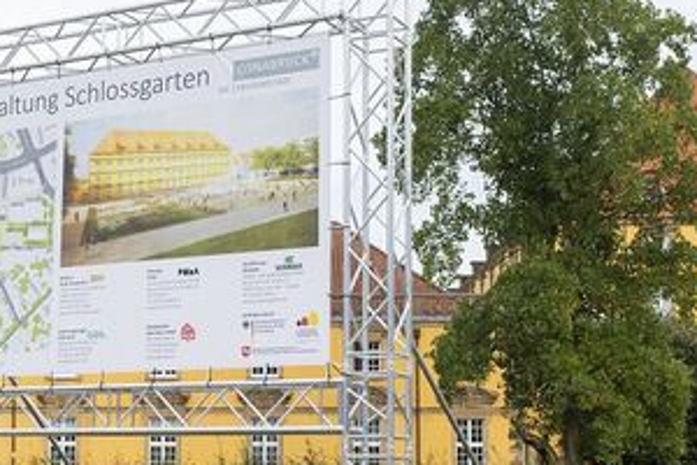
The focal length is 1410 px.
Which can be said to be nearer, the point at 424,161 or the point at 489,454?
the point at 424,161

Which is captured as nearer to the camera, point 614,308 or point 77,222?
point 77,222

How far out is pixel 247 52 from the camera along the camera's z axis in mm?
12250

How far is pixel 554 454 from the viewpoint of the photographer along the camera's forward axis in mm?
42591

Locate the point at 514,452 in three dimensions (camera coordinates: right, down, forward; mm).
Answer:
(5920, 7837, 50601)

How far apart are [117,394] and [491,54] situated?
23728mm

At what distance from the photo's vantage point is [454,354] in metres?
34.1

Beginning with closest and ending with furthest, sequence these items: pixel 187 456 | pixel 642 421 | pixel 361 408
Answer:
pixel 361 408 → pixel 642 421 → pixel 187 456

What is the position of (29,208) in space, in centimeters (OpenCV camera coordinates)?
(-302, -24, 1321)

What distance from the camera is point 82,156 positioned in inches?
511

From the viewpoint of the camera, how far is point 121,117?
1282 cm

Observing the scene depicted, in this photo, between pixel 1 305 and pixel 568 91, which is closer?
pixel 1 305

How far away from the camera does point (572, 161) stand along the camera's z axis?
34.5 m

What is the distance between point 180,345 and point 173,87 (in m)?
2.32

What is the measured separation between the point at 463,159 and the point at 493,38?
3.03 meters

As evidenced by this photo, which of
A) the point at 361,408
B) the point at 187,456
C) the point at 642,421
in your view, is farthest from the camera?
the point at 187,456

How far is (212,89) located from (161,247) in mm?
1446

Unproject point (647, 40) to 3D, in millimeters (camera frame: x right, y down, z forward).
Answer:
(7032, -4510, 34457)

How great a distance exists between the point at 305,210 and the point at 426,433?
3950 cm

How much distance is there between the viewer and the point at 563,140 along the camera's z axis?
3472 cm

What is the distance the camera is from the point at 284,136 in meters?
11.9

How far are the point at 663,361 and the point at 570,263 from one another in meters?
3.14

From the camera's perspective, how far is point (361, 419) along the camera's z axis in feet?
36.8
